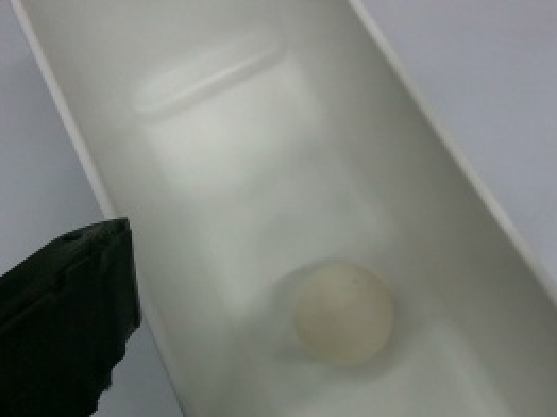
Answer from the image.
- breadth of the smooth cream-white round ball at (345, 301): 44 millimetres
